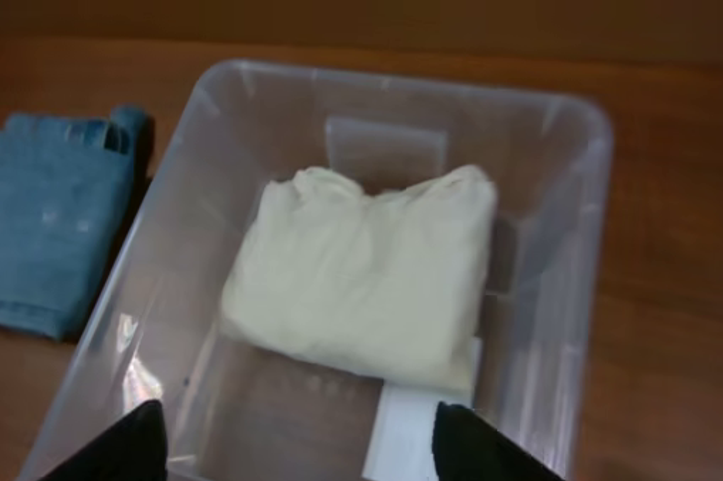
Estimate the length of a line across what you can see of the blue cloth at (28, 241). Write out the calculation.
Physical span ≈ 21.6 cm
Endpoints: (0, 323), (72, 120)
Span in pixels = sqrt((72 - 0)^2 + (323 - 120)^2) = 215 px
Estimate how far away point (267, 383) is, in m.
0.387
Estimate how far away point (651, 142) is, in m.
0.401
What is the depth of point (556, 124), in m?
0.290
